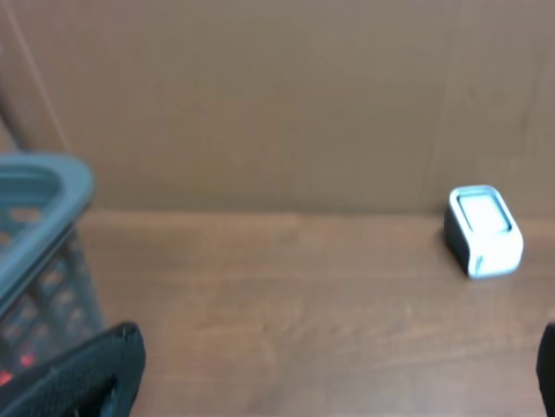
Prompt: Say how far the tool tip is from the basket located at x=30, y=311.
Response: 21.9 centimetres.

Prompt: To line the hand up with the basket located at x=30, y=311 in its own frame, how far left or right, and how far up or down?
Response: Left: 17.9 centimetres / down: 7.8 centimetres.

